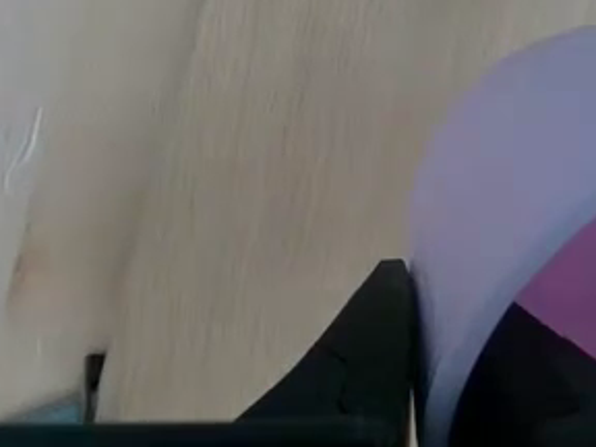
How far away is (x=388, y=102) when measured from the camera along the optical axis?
0.568ft

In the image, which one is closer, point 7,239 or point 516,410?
point 516,410

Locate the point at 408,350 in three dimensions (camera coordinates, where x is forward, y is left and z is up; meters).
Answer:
(0.075, -0.012, -0.014)

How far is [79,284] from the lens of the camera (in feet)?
0.66

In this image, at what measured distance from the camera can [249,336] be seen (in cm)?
17.3

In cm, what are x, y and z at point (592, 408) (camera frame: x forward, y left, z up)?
(5.9, -2.7, -1.7)

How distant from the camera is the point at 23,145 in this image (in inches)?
7.58

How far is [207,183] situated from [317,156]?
28mm

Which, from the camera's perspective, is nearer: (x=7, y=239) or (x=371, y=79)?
(x=371, y=79)

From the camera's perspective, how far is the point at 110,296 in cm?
20.5

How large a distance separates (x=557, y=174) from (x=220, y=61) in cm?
10.6

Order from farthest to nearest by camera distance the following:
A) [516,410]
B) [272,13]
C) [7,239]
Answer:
[7,239], [272,13], [516,410]

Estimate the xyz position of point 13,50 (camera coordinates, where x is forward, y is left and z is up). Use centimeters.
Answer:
(18.8, 7.8, 4.8)

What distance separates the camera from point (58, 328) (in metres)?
0.20

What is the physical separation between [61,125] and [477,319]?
157 mm

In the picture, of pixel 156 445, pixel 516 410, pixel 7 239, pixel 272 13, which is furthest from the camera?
pixel 7 239

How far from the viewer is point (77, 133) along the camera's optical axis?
0.643 ft

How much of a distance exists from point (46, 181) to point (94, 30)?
0.04 metres

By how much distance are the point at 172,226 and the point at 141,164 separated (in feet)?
0.15

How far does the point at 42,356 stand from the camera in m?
0.20

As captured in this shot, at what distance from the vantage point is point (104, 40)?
19.4 centimetres

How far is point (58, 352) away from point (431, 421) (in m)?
0.16

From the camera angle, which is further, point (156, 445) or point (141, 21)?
point (141, 21)
